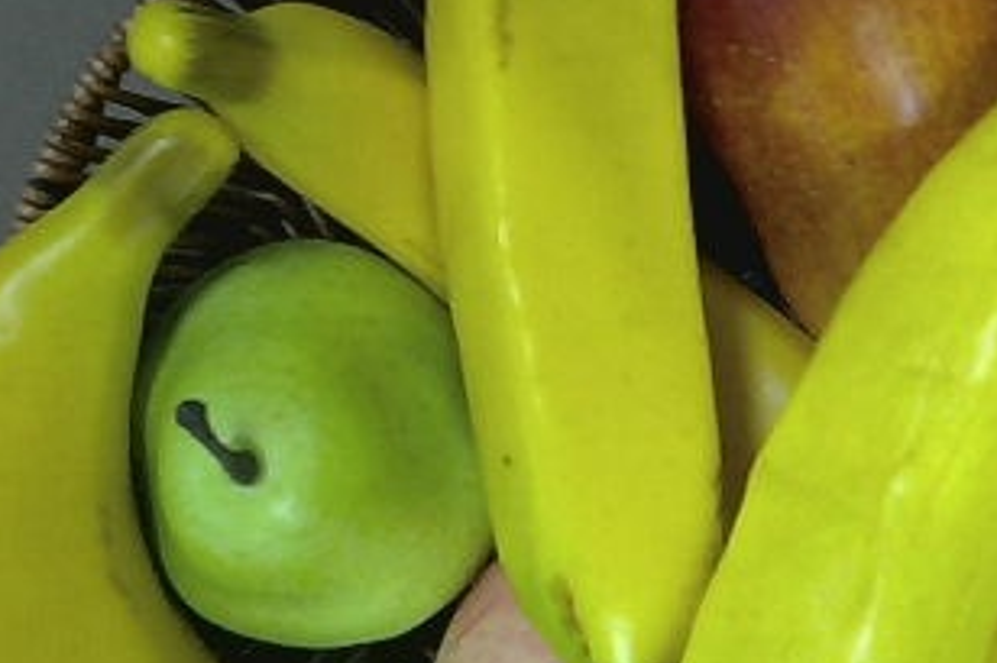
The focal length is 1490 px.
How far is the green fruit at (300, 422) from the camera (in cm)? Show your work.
Real size ~ 6.5 cm
Endpoints: (267, 248), (342, 641)
Size in pixels = sqrt((342 - 267)**2 + (641 - 248)**2) = 400 px
Distance from the camera = focal length * real size / size in pixels = 1490 * 6.5 / 400 = 24.2 cm
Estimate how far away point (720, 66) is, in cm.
22.8
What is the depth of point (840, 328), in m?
0.202
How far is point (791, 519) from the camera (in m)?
0.196
